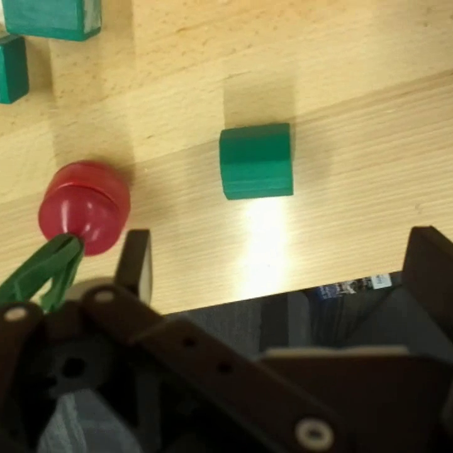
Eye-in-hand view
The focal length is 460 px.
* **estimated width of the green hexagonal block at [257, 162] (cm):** 4
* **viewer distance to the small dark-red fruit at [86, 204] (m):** 0.25
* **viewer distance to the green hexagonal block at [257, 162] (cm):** 24
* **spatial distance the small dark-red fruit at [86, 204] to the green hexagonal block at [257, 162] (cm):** 9
